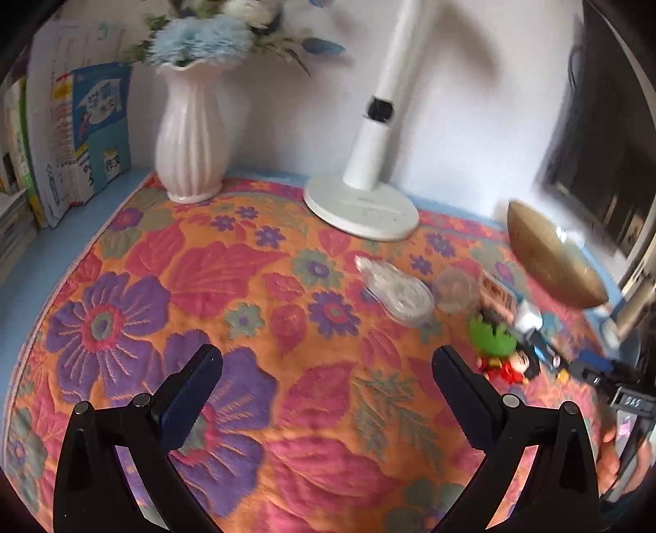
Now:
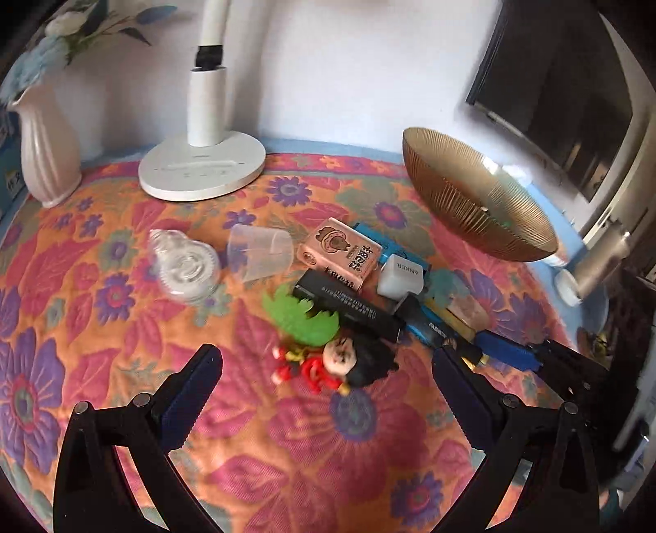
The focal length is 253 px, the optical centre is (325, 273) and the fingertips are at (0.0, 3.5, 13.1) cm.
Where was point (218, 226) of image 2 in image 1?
[408, 265]
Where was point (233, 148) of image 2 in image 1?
[391, 199]
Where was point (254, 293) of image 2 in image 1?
[453, 321]
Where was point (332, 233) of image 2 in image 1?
[489, 282]
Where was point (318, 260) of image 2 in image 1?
[486, 301]
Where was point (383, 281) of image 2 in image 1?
[519, 318]
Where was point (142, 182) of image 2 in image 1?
[319, 209]
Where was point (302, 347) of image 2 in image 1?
[496, 356]
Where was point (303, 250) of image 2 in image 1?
[477, 292]
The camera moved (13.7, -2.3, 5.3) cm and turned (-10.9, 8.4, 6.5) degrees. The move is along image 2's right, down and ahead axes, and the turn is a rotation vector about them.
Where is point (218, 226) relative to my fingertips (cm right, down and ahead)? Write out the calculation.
Match in image 1: (408, 265)
Lens distortion: too large to triangulate
Depth by eye ≈ 20.4 cm
Right of the camera ≈ -9.4 cm
Down from the camera ≈ -4.2 cm
Offset = (right, down, depth) - fingertips = (-9.4, -4.2, 20.4) - (0.0, 3.5, 13.1) = (-9.4, -7.7, 7.3) cm
Is that point where the fingertips would close? no
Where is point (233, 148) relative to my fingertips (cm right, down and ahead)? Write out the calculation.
Match in image 1: (391, 199)
Lens distortion: too large to triangulate
Depth by eye ≈ 26.4 cm
Right of the camera ≈ -11.1 cm
Down from the camera ≈ -15.2 cm
Offset = (right, down, depth) - fingertips = (-11.1, -15.2, 26.4) - (0.0, 3.5, 13.1) = (-11.1, -18.7, 13.3) cm
Is that point where the fingertips would close? no
